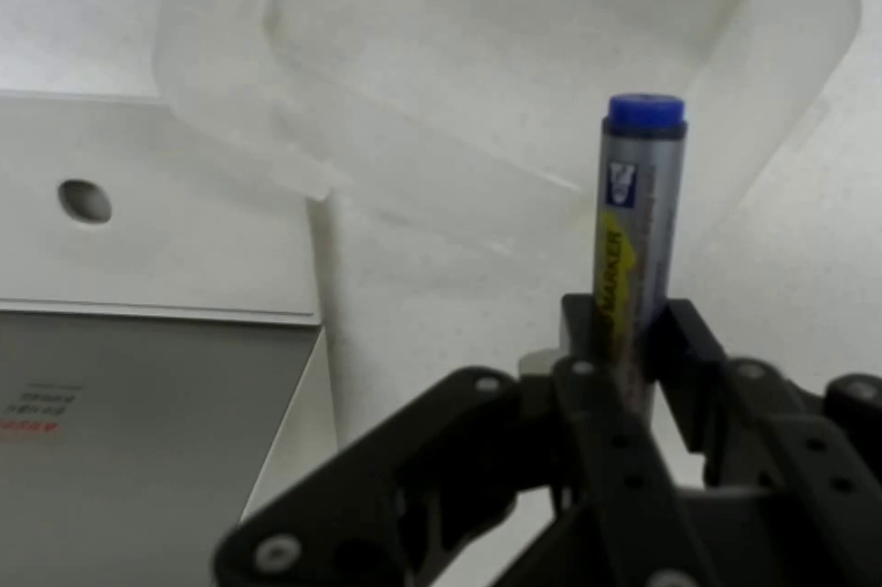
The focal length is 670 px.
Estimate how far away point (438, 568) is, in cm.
10.8
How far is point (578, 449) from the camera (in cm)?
9.6
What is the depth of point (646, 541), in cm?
7.6
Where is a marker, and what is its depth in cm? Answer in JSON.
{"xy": [642, 141], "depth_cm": 13.9}
